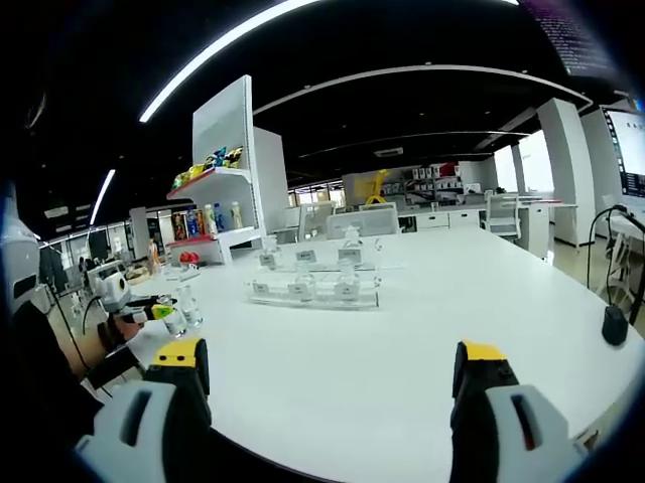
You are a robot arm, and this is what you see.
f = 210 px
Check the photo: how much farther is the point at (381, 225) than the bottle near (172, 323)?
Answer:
The point at (381, 225) sits deeper in the scene than the bottle near (172, 323), by 0.969 metres.
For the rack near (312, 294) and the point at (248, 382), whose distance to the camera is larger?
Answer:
Measured from the camera, the farther of the rack near (312, 294) and the point at (248, 382) is the rack near (312, 294).
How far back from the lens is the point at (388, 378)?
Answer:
In this image, the depth of the point at (388, 378) is roughly 0.216 metres.
